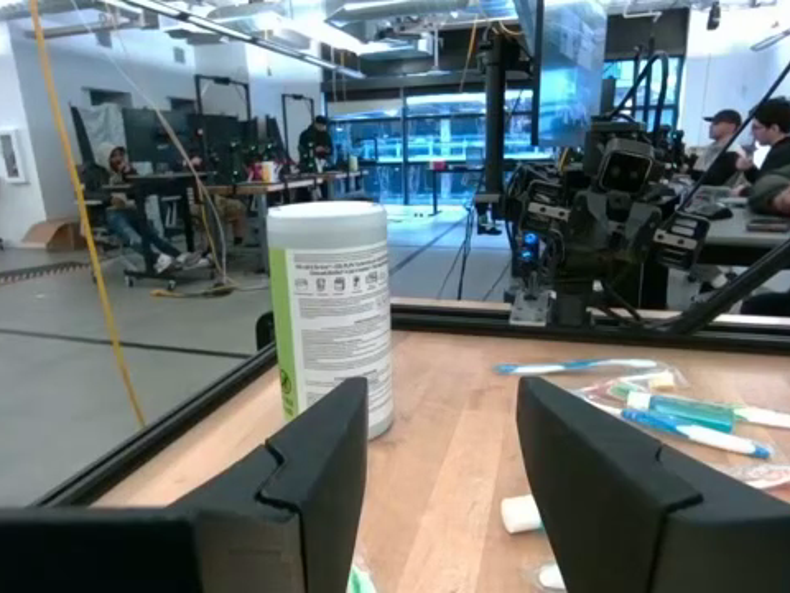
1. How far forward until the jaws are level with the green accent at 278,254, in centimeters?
The green accent at 278,254: 34.1 centimeters.
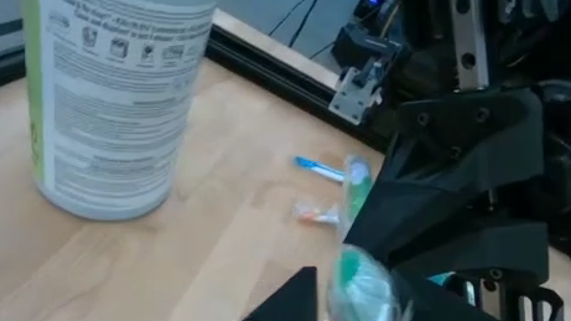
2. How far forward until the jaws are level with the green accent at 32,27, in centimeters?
The green accent at 32,27: 15.1 centimeters.
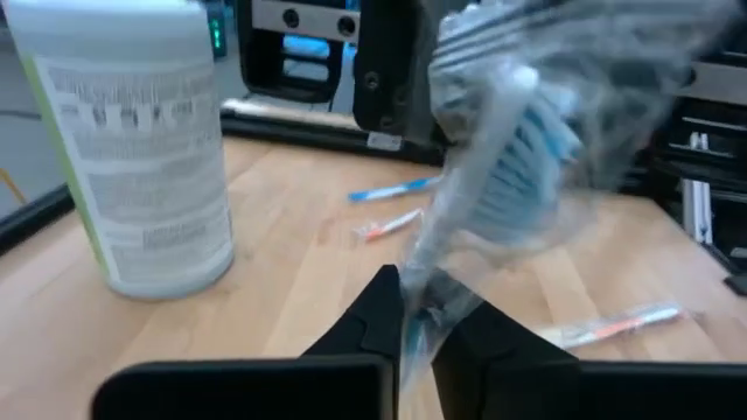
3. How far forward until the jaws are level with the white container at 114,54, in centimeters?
The white container at 114,54: 12.8 centimeters.
